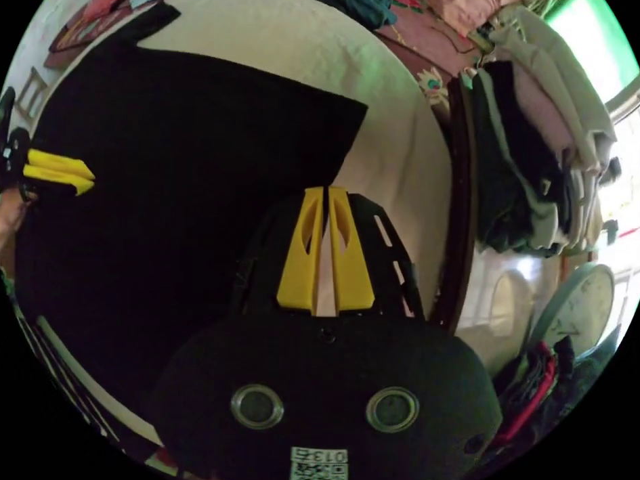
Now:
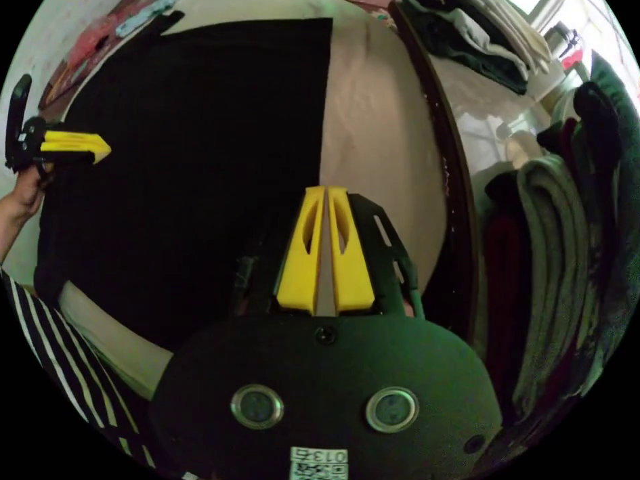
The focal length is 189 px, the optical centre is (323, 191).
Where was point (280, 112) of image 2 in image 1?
[223, 302]
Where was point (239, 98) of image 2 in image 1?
[175, 257]
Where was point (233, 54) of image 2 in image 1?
[182, 149]
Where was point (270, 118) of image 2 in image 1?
[211, 308]
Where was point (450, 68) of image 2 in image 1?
[485, 260]
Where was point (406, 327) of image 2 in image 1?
on the gripper
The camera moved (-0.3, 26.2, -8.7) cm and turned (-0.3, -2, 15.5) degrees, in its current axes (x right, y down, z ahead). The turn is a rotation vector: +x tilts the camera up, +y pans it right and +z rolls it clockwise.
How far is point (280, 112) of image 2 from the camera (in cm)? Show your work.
Match in image 1: (223, 302)
Lens distortion: too large to triangulate
Depth: about 26.2 cm
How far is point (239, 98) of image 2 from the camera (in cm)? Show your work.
Match in image 1: (175, 257)
Lens distortion: too large to triangulate
Depth: about 26.3 cm
